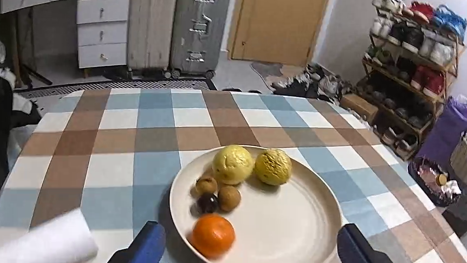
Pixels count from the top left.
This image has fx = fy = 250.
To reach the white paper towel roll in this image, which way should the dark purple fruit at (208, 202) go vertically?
down
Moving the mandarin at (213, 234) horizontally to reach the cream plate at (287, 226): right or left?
right
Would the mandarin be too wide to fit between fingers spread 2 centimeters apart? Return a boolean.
true
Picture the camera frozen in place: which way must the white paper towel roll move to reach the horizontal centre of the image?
right
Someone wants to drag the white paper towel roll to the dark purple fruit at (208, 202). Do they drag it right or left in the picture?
right
